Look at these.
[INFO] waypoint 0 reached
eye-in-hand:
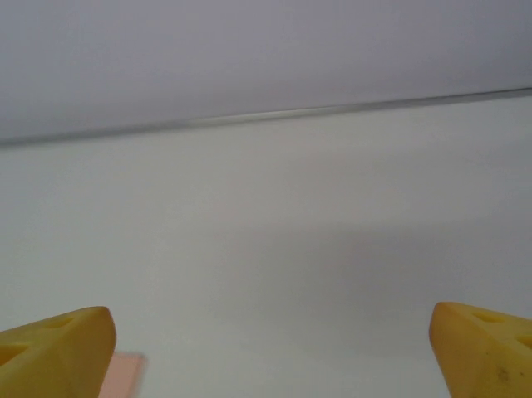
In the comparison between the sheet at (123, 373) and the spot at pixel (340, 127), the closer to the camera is the sheet at (123, 373).
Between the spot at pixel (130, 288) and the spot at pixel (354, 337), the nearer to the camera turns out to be the spot at pixel (354, 337).
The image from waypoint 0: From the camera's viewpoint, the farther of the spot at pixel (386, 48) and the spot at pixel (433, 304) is the spot at pixel (386, 48).
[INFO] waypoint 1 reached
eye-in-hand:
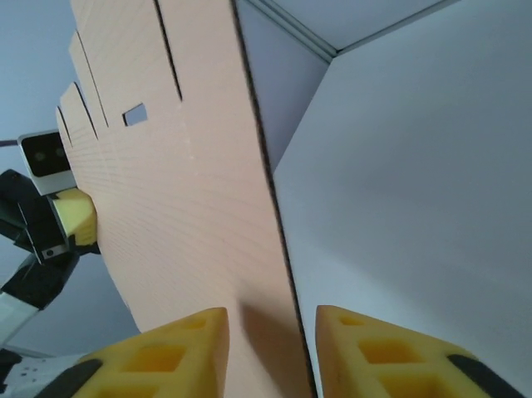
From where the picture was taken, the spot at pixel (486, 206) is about 0.31 m away.
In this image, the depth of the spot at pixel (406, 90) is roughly 0.50 m.
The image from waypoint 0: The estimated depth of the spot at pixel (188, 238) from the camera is 0.32 m.
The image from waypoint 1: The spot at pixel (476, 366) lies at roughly 0.06 m from the camera.
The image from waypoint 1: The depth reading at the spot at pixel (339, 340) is 0.07 m.
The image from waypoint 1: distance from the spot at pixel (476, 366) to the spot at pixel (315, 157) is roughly 0.61 m
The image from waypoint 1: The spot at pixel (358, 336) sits 0.07 m from the camera.
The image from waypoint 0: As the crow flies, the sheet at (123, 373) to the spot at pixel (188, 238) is 0.13 m.
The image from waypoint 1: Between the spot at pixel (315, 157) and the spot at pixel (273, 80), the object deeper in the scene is the spot at pixel (273, 80).
